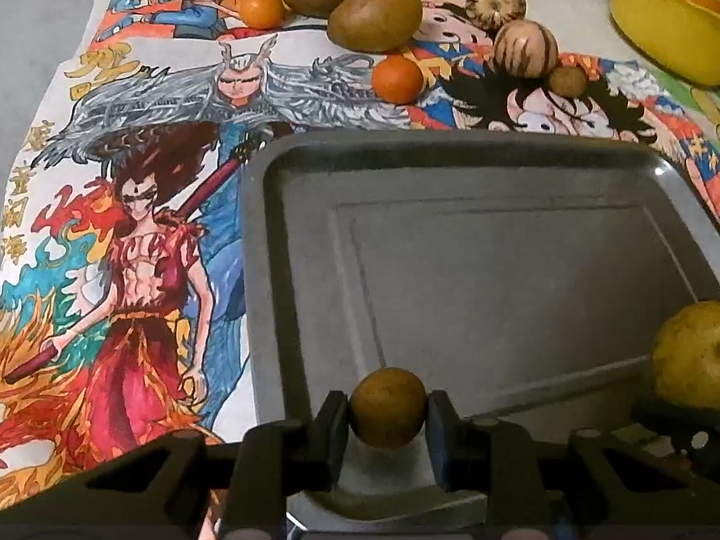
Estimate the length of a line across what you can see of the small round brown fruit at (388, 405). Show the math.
Actual size ≈ 2.6 cm
Endpoints: (388, 367), (388, 448)
Apparent size = 448 - 367 = 81 px
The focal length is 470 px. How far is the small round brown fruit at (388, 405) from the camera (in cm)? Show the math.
Depth = focal length · actual size / apparent size = 470 · 2.6 / 81 = 15.1 cm
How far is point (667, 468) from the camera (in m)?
0.076
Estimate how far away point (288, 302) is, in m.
0.208
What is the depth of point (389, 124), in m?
0.286
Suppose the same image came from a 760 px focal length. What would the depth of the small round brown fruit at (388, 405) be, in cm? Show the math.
Depth = focal length · actual size / apparent size = 760 · 2.6 / 81 = 24.4 cm
